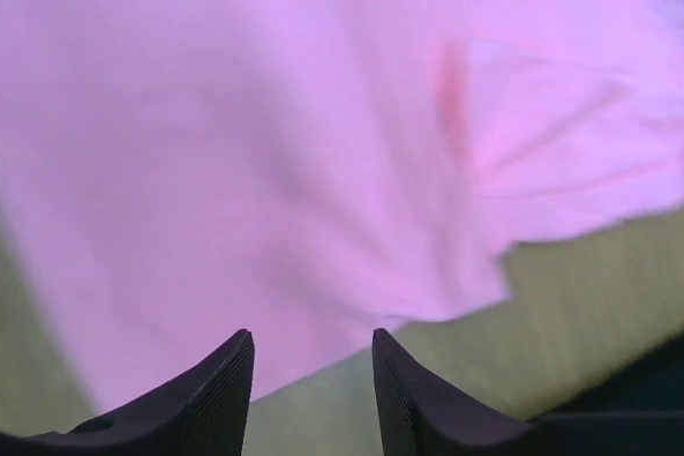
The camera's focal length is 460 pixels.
Question: How far are the fingers' ends from the pink cloth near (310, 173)?
A: 6.5 centimeters B: 15.2 centimeters C: 9.9 centimeters
Answer: C

